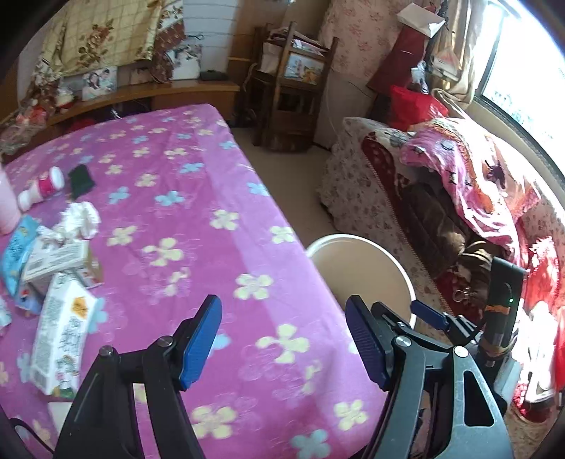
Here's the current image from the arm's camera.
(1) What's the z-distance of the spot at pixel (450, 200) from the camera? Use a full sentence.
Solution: The range from the camera to the spot at pixel (450, 200) is 50.7cm.
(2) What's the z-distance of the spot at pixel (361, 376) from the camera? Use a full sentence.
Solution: The range from the camera to the spot at pixel (361, 376) is 19.4cm.
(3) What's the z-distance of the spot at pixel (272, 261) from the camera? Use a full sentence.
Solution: The range from the camera to the spot at pixel (272, 261) is 26.8cm.
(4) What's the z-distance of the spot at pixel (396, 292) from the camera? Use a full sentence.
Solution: The range from the camera to the spot at pixel (396, 292) is 43.7cm.
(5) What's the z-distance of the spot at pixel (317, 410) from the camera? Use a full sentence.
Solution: The range from the camera to the spot at pixel (317, 410) is 16.2cm.
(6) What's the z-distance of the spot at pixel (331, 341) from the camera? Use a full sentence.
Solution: The range from the camera to the spot at pixel (331, 341) is 21.5cm.
